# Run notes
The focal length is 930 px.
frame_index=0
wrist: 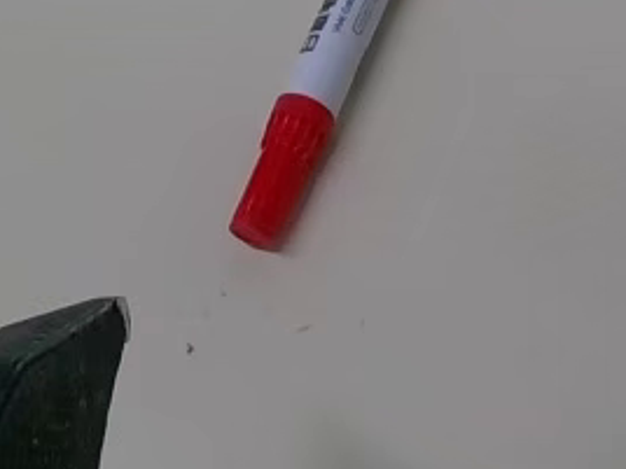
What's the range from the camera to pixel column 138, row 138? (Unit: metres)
0.214 meters
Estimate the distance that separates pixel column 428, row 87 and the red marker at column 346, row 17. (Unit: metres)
0.024 meters
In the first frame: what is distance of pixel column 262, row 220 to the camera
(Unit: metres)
0.184 meters
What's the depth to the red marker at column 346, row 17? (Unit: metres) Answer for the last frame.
0.201 meters
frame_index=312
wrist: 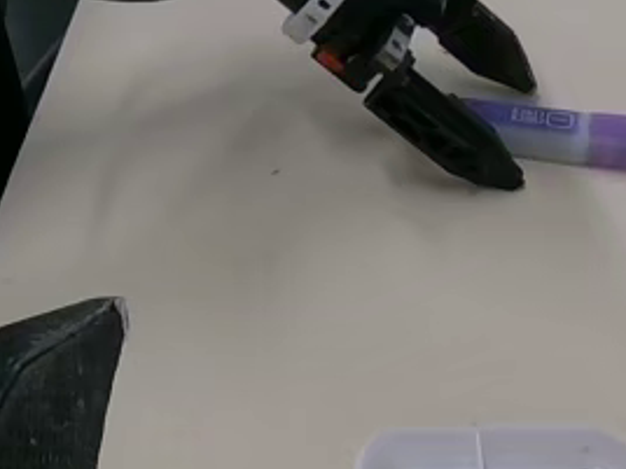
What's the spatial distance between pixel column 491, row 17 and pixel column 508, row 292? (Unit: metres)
0.149 meters
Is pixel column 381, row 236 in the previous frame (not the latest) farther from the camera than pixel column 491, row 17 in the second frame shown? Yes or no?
no
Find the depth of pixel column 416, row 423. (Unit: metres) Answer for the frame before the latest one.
0.159 meters
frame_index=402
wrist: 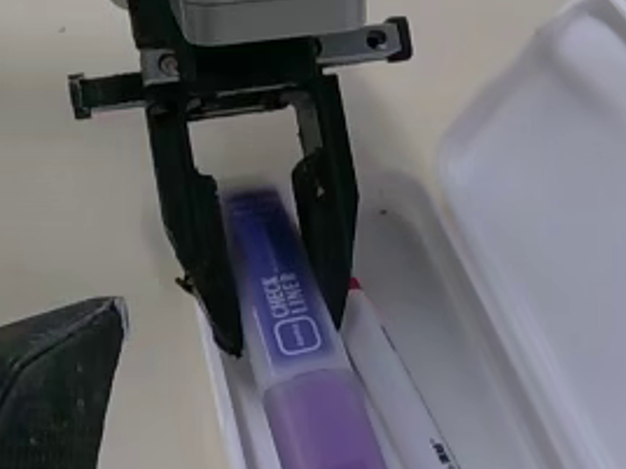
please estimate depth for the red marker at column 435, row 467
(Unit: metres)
0.257 meters
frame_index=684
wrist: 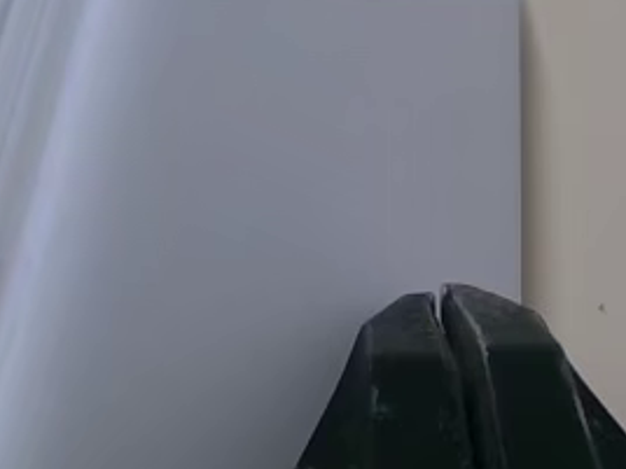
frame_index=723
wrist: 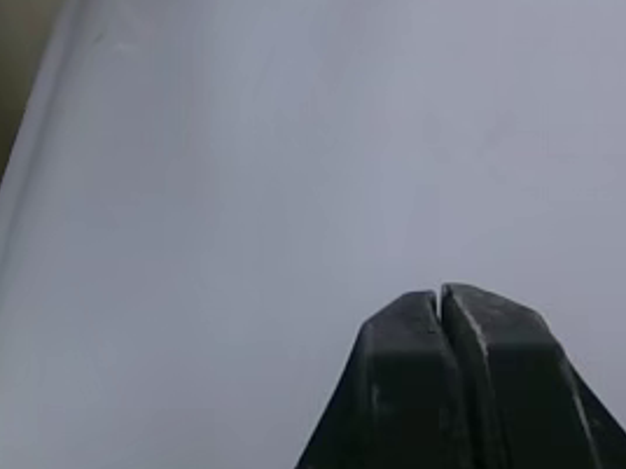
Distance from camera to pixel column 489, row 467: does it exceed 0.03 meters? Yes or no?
yes
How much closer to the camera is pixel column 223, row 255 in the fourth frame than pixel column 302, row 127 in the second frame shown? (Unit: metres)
0.339 meters
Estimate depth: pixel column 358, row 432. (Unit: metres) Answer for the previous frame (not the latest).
0.070 meters
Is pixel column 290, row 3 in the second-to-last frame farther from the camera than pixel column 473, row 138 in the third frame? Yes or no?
no
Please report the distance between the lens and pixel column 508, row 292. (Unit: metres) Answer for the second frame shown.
0.343 meters
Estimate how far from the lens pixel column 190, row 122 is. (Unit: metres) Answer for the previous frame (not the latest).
0.085 meters
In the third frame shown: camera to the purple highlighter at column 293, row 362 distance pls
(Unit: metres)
0.262 meters
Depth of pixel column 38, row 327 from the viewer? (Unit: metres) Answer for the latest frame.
0.101 meters
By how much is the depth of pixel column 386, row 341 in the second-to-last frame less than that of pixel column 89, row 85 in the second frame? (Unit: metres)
0.382 meters
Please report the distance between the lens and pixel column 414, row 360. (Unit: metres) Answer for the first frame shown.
0.168 meters
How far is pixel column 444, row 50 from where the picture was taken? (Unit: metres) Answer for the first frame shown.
0.208 meters
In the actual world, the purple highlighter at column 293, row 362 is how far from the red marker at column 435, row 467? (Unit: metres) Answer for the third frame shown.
0.050 meters
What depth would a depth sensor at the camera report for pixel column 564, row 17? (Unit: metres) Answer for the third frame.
0.300 meters
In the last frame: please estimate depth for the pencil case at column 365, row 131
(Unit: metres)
0.113 meters
